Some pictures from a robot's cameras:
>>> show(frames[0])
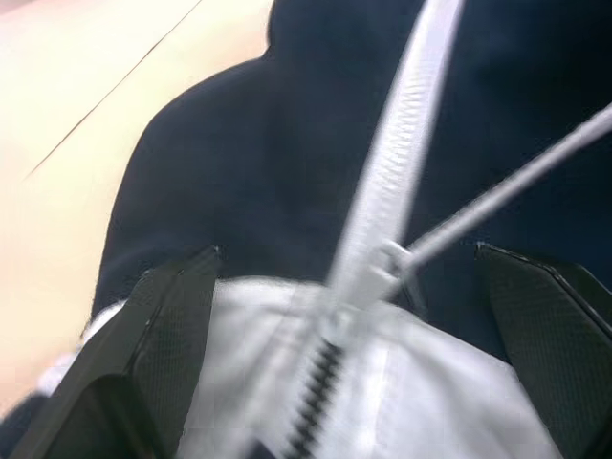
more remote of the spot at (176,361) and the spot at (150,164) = the spot at (150,164)
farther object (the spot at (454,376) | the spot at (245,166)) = the spot at (245,166)
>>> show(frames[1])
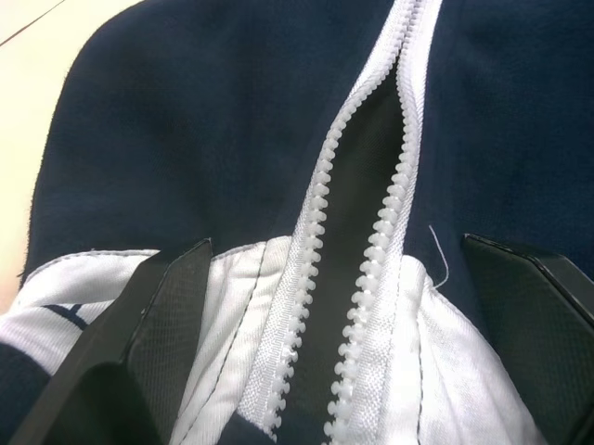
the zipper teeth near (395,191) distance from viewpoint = 8.7 cm
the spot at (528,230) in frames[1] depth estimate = 9.9 cm
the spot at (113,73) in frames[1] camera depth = 9.8 cm
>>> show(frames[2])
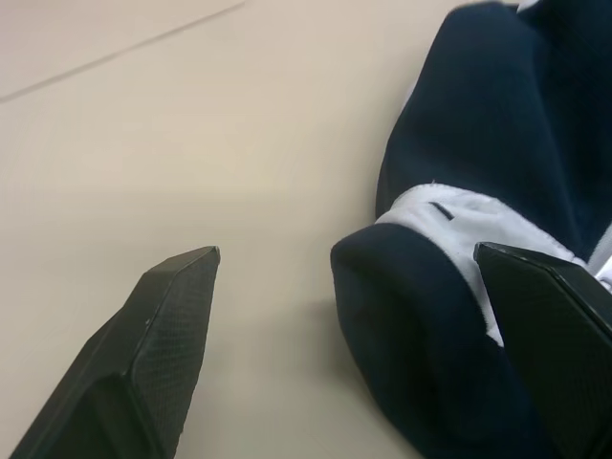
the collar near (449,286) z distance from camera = 9.4 cm
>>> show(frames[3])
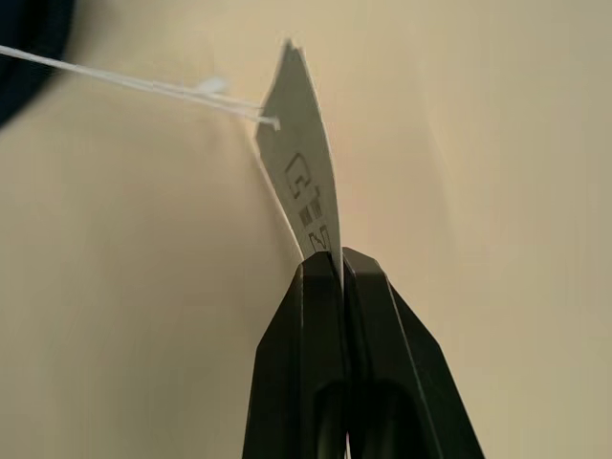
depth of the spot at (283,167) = 11.4 cm
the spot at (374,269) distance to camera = 7.6 cm
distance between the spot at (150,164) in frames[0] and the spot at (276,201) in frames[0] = 4.5 cm
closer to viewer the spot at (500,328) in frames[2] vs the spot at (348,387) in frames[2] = the spot at (500,328) in frames[2]
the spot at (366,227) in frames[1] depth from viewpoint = 8.5 cm
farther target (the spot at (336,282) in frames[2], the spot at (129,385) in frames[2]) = the spot at (336,282) in frames[2]
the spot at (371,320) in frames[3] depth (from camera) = 6.5 cm
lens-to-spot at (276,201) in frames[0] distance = 11.1 cm
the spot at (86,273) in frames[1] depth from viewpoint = 8.4 cm
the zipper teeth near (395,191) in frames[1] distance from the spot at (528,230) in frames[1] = 4.3 cm
